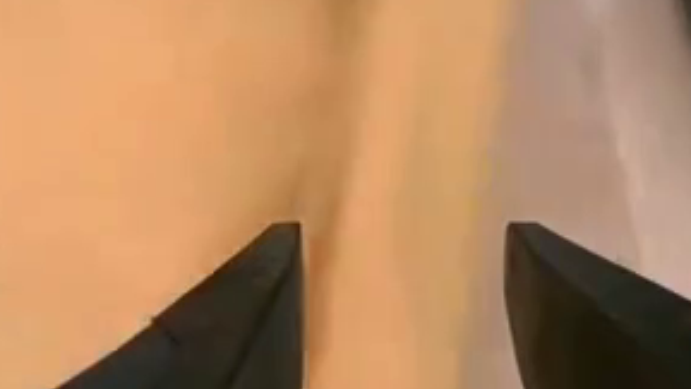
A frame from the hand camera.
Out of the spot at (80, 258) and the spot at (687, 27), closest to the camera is the spot at (80, 258).
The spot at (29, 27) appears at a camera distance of 21.7 cm.
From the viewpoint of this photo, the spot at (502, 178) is 25.4 cm away.
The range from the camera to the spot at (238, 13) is 23.7 cm.
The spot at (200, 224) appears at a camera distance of 22.2 cm.
